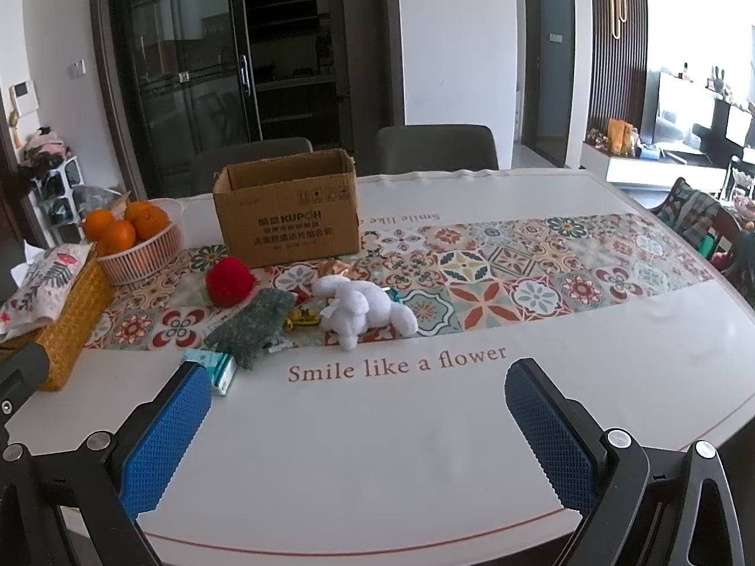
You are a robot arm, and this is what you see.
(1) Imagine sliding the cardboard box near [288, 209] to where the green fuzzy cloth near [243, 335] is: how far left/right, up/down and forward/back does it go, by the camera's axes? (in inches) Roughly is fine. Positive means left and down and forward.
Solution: (1, 7, -5)
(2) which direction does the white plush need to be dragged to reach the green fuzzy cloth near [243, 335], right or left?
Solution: left
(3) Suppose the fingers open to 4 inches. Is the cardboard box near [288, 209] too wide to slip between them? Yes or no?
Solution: yes
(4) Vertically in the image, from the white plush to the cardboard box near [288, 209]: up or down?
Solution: up
